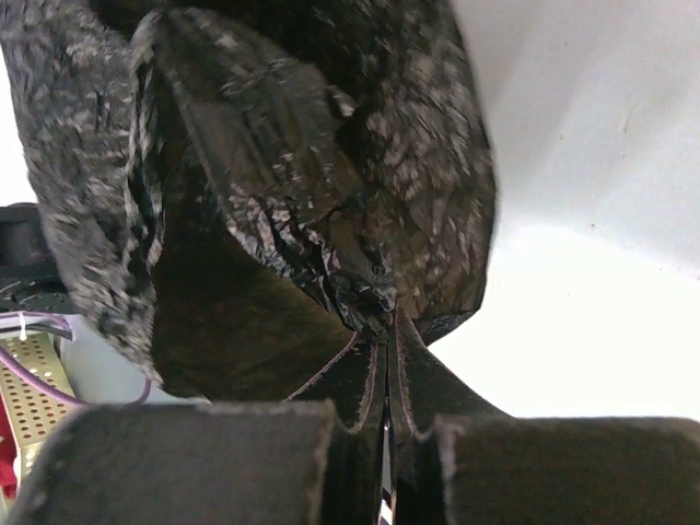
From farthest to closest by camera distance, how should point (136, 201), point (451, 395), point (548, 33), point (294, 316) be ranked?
point (548, 33) > point (294, 316) > point (136, 201) > point (451, 395)

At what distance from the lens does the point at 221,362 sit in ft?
0.530

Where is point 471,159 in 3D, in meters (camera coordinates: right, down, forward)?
(0.041, -0.035, 0.156)

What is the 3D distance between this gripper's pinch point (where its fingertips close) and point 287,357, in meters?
0.040

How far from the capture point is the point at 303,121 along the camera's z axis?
0.121 metres

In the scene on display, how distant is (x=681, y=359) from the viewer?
0.177 m

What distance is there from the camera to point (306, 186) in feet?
0.395

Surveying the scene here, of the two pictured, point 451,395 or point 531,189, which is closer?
point 451,395

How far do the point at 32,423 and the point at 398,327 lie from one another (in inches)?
29.30

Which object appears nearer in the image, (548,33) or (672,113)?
(672,113)

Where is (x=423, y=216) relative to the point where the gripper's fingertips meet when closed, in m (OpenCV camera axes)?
(0.012, -0.032, 0.000)

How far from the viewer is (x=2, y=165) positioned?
659 mm

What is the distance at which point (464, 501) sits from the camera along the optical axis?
29mm

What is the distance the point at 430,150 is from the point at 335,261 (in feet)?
0.177

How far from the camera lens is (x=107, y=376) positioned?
65.8 centimetres

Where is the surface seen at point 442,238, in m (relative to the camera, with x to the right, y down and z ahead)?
(0.031, -0.008, 0.153)

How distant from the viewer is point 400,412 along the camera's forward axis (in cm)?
7.1

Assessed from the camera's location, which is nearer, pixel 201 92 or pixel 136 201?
pixel 201 92

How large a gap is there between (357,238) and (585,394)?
0.149 metres

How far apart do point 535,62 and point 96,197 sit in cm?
18.9

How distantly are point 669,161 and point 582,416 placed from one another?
0.117 metres

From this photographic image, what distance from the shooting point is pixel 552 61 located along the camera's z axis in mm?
206

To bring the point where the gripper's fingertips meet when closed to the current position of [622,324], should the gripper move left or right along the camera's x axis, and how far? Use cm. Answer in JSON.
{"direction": "right", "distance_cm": 10.5}

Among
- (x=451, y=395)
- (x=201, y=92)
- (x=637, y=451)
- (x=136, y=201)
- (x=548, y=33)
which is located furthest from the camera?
(x=548, y=33)

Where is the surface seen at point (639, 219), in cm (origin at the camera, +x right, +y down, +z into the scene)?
(12.0, -1.8, 18.5)

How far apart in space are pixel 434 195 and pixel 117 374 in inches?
23.69

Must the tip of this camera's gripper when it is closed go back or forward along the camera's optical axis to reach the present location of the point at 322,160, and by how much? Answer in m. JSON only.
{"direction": "back", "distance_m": 0.028}
